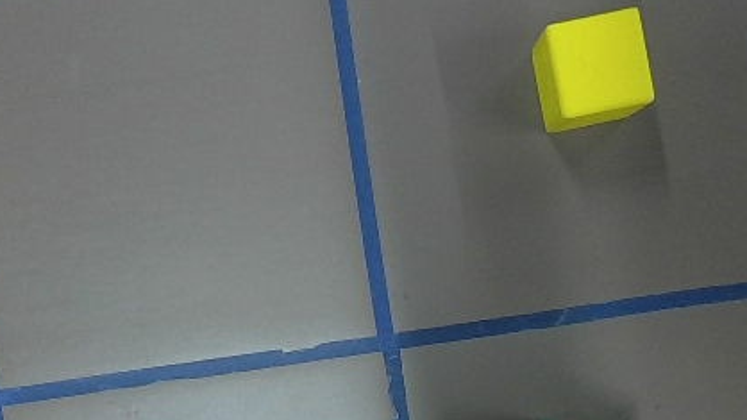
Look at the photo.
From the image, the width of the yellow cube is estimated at 6 centimeters.
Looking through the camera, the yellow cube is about 43 centimeters away.
